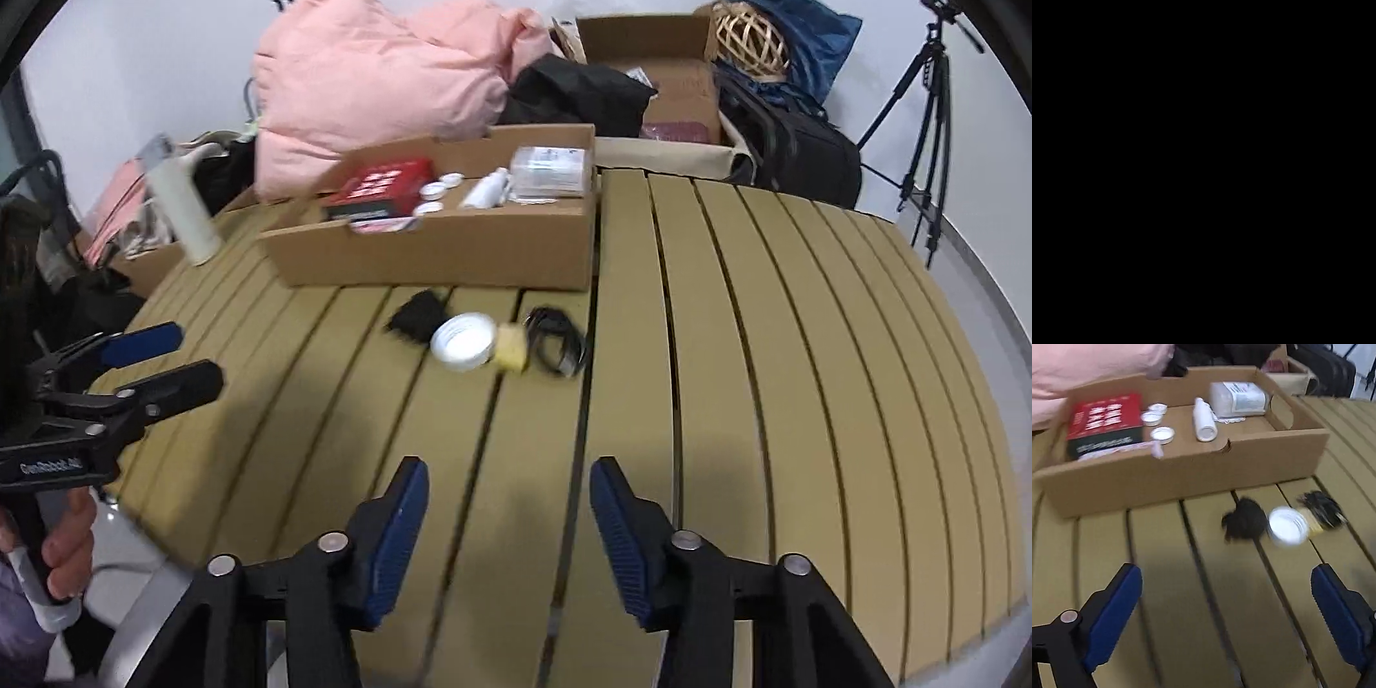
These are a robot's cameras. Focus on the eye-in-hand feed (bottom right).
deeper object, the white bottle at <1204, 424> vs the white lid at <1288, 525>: The white bottle
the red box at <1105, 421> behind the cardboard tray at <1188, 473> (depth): 0.063 metres
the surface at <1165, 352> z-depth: 0.362 metres
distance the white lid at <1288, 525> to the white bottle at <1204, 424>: 0.168 metres
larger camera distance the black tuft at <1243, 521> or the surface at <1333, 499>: The surface at <1333, 499>
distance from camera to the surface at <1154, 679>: 0.153 metres
